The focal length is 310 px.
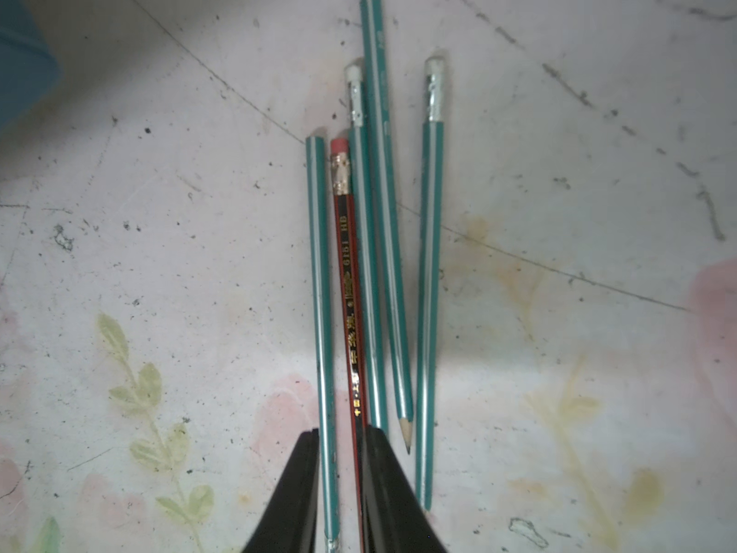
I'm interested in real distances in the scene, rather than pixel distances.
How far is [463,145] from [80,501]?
10.89 inches

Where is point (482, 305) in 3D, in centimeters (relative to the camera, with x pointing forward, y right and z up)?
(12.8, 4.4, -1.1)

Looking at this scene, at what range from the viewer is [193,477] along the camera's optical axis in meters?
0.160

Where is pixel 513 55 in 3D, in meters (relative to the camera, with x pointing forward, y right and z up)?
(0.110, 0.049, 0.070)

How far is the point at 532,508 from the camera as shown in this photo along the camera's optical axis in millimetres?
144

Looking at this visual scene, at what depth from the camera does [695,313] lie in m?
0.122

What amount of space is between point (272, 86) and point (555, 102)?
10.3cm

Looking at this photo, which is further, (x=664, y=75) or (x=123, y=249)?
(x=123, y=249)

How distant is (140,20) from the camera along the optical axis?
116 millimetres

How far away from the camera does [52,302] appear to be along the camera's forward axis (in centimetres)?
14.7

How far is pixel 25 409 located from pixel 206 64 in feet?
0.689

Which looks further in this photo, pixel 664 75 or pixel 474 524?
pixel 474 524

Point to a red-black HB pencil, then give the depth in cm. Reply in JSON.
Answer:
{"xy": [347, 287], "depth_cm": 12.6}

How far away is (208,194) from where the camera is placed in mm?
128

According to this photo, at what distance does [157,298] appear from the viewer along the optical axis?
140 mm

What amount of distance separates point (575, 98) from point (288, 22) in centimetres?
10.6

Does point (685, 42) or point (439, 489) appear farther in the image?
point (439, 489)

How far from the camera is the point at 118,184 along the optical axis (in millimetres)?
130
